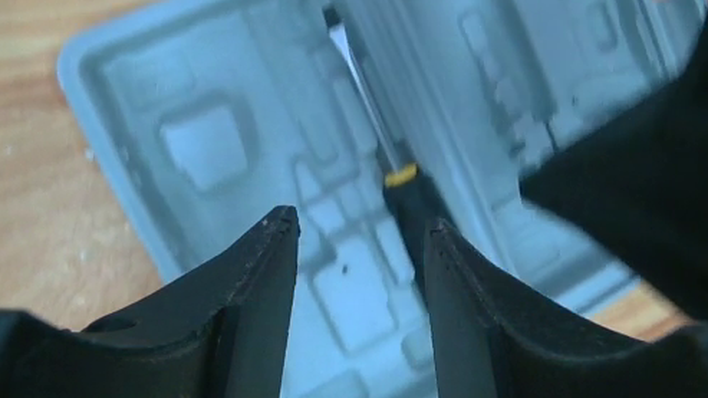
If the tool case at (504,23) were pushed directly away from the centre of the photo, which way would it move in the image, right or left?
Right

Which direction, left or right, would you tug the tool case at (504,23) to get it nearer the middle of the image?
Left

